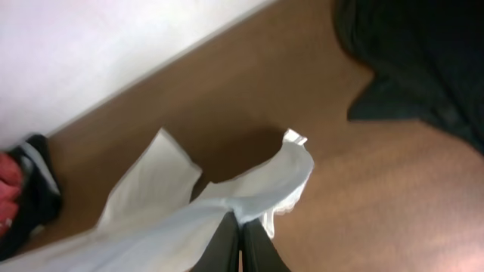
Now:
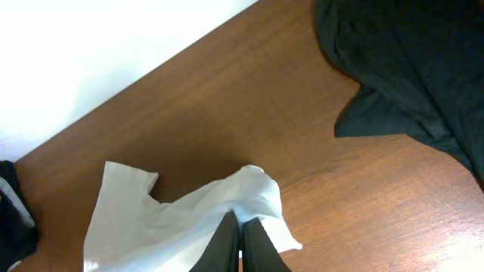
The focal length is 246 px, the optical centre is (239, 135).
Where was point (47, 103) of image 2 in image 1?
[82, 81]
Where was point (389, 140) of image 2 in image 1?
[402, 126]
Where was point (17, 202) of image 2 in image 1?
[46, 171]
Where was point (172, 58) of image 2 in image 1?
[197, 47]
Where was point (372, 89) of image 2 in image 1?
[386, 77]
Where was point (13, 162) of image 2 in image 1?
[46, 137]
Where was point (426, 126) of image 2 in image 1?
[439, 112]
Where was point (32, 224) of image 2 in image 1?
[57, 193]
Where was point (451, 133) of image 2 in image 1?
[465, 120]
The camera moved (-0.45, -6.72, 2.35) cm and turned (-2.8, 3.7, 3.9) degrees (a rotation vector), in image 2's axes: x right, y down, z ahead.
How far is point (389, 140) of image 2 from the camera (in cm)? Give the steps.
Same point in image 1: (402, 126)
Lens distortion: small
Corrected for the turn = (402, 126) rotated by (2.8, -3.7, -3.9) degrees = (379, 104)
Shift in y = 104 − 140 = -36 px
Pixels from centre = 104 − 135 = -31 px
Depth = (focal length × move down − pixels from centre × move ahead) ÷ shift = (246 × (-6.72) − (-31) × 2.35) ÷ (-36) = (-1653.12 − (-72.85)) ÷ (-36) = -1580.27 ÷ (-36) = 43.9 cm
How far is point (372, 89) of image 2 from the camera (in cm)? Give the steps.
Same point in image 1: (386, 77)
Lens distortion: small
Corrected for the turn = (386, 77) rotated by (2.8, -3.7, -3.9) degrees = (362, 57)
Shift in y = 57 − 89 = -32 px
Pixels from centre = 57 − 135 = -78 px
Depth = (focal length × move down − pixels from centre × move ahead) ÷ shift = (246 × (-6.72) − (-78) × 2.35) ÷ (-32) = (-1653.12 − (-183.3)) ÷ (-32) = -1469.82 ÷ (-32) = 45.9 cm
